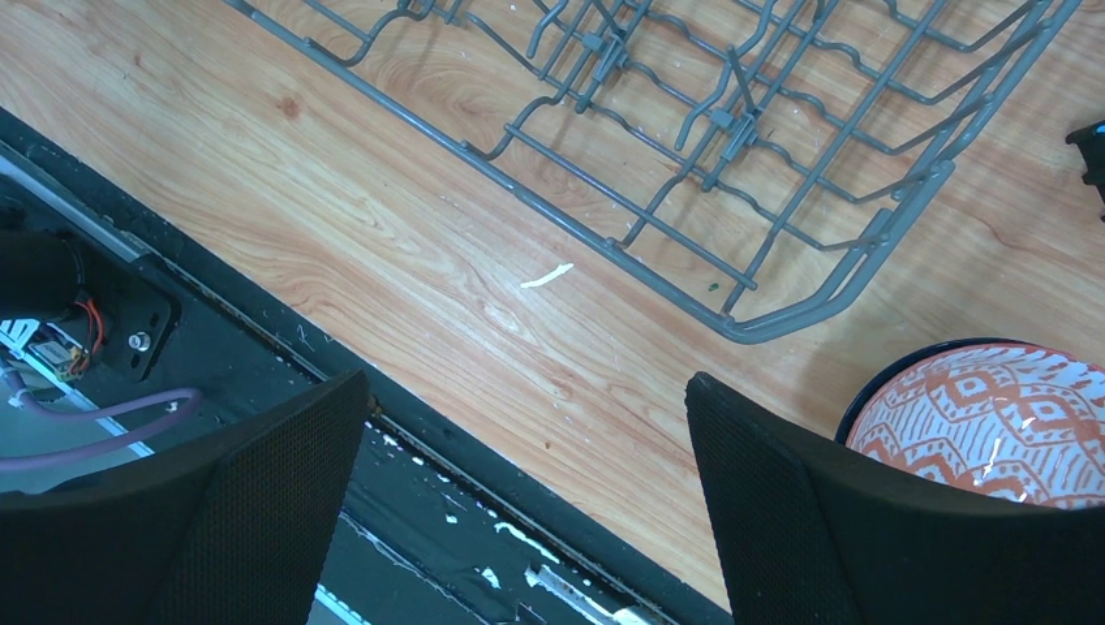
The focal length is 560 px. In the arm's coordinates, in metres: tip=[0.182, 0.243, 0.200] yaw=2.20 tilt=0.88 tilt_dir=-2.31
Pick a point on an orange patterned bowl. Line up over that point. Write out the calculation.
Orange patterned bowl: pixel (984, 419)
Spot straight below the gripper: (613, 338)
Gap right in the picture ≈ 0.179 m
Gap up in the picture ≈ -0.034 m
Picture right, in the arm's axes = (cos(yaw), sin(yaw)) = (cos(2.20), sin(2.20)) = (-0.589, 0.808)
Picture up, in the arm's axes = (-sin(yaw), cos(yaw)) = (-0.808, -0.589)
Move = gap right × picture right + gap up × picture up = 0.179 × (-0.589, 0.808) + (-0.034) × (-0.808, -0.589) = (-0.078, 0.165) m
Target = tip + move = (0.182, 0.243) + (-0.078, 0.165) = (0.104, 0.408) m
Distance to move = √((-0.078)² + 0.165²) = 0.183 m
Lined up before moving (within 0.02 m)? 0.183 ≥ 0.02, so no
